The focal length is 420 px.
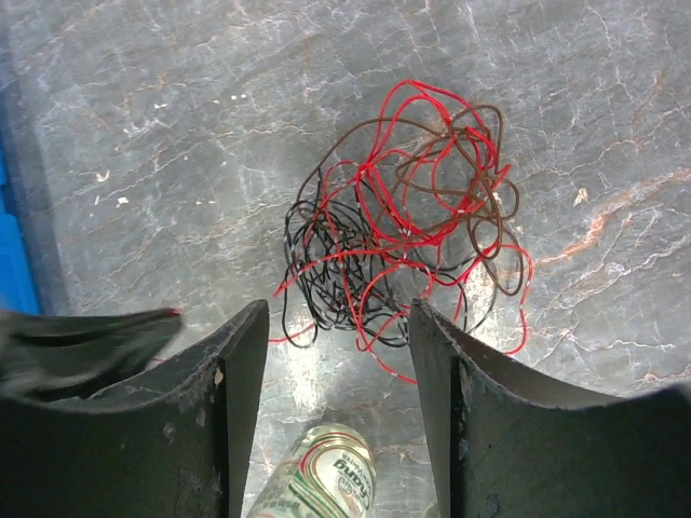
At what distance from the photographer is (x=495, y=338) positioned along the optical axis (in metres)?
0.269

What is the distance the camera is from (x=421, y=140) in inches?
10.33

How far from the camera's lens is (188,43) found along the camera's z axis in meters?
0.288

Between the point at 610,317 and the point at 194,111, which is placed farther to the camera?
the point at 194,111

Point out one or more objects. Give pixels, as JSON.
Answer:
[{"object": "cables", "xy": [400, 216]}]

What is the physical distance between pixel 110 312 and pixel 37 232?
90mm

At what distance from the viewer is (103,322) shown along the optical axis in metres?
0.204

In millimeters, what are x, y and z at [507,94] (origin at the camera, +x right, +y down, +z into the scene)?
(97, -98, 248)

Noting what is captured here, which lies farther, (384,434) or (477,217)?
(384,434)

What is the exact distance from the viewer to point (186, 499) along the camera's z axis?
75mm

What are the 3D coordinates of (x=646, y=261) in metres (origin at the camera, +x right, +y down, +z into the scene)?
(0.176, 0.001, 0.243)

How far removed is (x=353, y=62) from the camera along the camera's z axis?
0.869ft

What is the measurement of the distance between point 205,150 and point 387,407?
0.721 feet

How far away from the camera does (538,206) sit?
0.252m

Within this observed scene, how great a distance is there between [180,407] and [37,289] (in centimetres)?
35.8

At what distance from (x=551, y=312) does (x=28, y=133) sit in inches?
15.89

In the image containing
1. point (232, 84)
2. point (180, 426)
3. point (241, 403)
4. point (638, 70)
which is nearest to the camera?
point (180, 426)

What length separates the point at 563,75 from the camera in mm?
240
